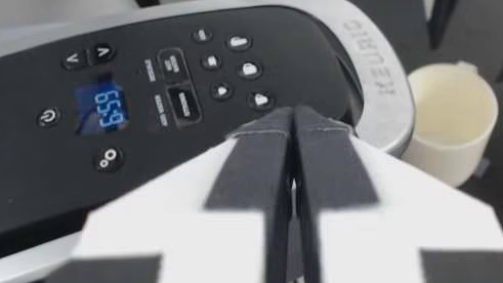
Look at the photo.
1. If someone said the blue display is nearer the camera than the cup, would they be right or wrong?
right
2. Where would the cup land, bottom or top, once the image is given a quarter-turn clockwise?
bottom
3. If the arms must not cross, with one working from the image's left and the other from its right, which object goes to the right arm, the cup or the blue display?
the cup
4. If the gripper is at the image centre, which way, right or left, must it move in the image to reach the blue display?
left
